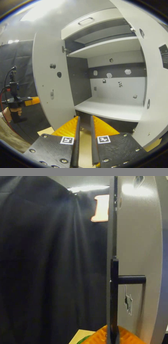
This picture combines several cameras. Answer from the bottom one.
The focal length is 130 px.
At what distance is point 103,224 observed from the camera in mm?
358

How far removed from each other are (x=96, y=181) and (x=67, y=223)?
0.693ft

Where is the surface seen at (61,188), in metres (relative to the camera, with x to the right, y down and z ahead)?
(-0.088, -0.265, 0.334)

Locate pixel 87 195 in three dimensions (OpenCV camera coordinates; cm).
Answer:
(-0.3, -25.5, 37.4)

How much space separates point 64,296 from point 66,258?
0.123 meters

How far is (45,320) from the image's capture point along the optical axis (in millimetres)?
300

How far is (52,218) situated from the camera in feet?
1.062

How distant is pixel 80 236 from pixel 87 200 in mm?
150

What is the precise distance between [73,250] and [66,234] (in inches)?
2.32

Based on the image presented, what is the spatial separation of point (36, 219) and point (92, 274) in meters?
0.240

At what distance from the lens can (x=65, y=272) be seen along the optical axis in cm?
34.4

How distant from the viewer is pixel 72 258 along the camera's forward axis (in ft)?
1.183

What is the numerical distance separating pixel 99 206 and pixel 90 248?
0.155 metres

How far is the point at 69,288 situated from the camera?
345 mm

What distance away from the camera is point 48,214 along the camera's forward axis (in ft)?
1.031

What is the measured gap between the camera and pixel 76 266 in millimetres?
362

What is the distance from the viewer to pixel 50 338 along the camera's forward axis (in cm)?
29.7

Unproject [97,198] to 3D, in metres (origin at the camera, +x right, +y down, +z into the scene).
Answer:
(0.032, -0.231, 0.360)
